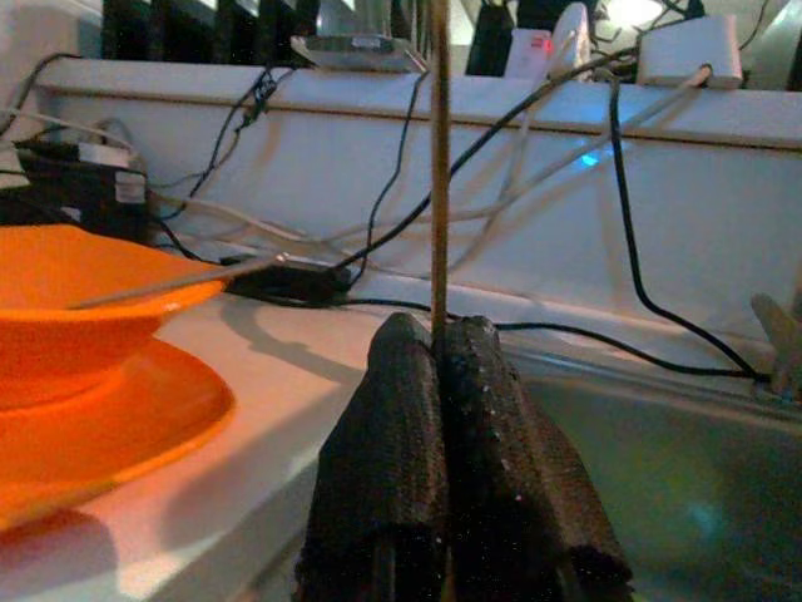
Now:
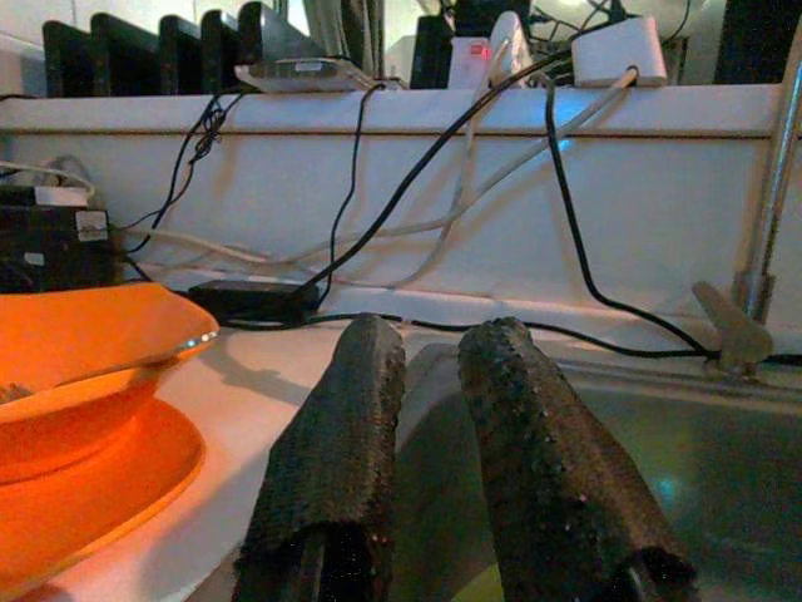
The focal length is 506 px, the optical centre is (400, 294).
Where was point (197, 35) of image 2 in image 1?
[254, 10]
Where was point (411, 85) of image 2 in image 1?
[467, 72]
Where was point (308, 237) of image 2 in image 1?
[344, 219]
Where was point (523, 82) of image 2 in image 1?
[584, 76]
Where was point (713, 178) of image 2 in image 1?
[779, 191]
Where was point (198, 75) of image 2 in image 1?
[250, 49]
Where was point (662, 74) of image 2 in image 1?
[737, 75]
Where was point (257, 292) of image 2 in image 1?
[289, 269]
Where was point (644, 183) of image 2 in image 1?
[703, 191]
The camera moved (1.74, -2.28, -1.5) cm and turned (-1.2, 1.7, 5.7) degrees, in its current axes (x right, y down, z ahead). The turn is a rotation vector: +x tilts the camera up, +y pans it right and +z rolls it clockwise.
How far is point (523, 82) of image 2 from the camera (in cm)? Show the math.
Same point in image 1: (584, 76)
Lens distortion: small
Corrected for the turn = (584, 76) rotated by (1.2, -1.7, -5.7) degrees = (546, 49)
Parallax in y = 49 - 82 = -33 px
Pixels from centre = 49 - 294 = -245 px
Depth = (focal length * move down - pixels from centre * move ahead) / parallax = (506 * (-2.28) - (-245) * (-1.5)) / (-33) = (-1153.68 - 367.5) / (-33) = -1521.18 / (-33) = 46.1 cm
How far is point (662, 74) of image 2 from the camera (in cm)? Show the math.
Same point in image 1: (737, 75)
Lens distortion: small
Corrected for the turn = (737, 75) rotated by (1.2, -1.7, -5.7) degrees = (695, 35)
Parallax in y = 35 - 74 = -39 px
Pixels from centre = 35 - 294 = -259 px
Depth = (focal length * move down - pixels from centre * move ahead) / parallax = (506 * (-2.28) - (-259) * (-1.5)) / (-39) = (-1153.68 - 388.5) / (-39) = -1542.18 / (-39) = 39.5 cm
